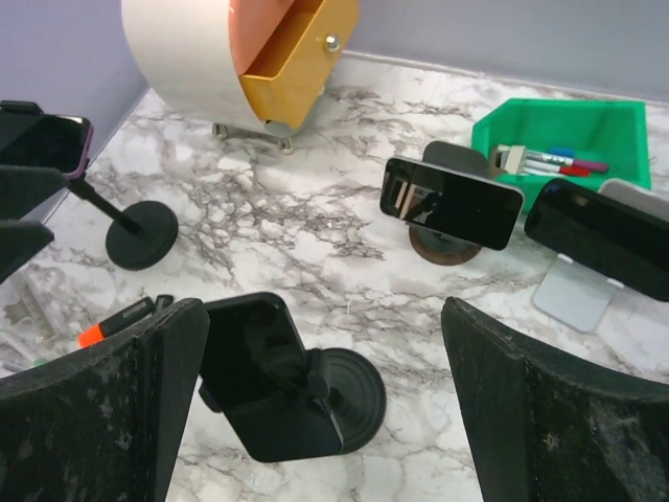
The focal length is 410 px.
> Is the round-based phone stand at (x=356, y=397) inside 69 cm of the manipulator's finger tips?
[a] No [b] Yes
b
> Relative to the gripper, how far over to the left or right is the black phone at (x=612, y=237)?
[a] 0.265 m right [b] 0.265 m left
a
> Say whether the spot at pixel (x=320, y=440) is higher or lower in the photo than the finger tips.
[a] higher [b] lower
b
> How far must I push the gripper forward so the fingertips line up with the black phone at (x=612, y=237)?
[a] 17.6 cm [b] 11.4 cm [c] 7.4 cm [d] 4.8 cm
a
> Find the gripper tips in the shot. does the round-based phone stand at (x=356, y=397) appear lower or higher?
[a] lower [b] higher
a
